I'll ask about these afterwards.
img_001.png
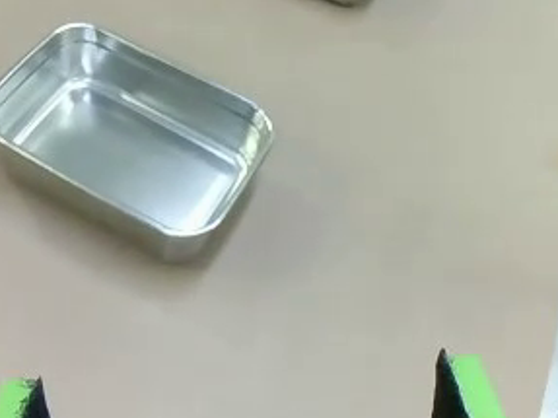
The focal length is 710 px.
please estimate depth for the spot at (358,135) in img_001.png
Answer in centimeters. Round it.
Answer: ~58 cm
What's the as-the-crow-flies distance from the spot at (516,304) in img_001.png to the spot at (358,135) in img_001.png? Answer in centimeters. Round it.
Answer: ~19 cm
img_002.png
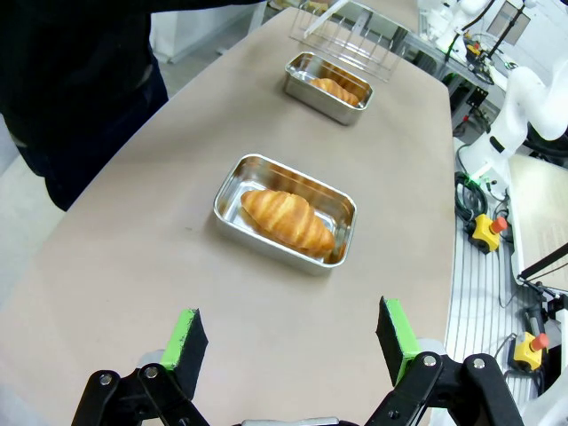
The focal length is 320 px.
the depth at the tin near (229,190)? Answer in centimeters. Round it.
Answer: ~46 cm
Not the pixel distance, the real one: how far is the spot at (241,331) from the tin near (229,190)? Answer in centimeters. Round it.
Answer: ~20 cm
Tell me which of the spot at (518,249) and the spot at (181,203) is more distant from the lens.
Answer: The spot at (518,249)
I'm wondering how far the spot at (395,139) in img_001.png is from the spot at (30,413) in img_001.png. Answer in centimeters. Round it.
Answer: ~50 cm
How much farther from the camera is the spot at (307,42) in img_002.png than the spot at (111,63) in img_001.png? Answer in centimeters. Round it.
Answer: 28 cm
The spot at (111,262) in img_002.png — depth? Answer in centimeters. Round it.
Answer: ~37 cm
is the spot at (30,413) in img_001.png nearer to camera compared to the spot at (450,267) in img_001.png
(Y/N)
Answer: Y
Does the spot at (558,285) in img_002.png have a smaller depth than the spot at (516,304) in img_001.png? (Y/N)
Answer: N
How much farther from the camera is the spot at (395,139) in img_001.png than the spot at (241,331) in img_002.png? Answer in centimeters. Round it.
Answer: 21 cm
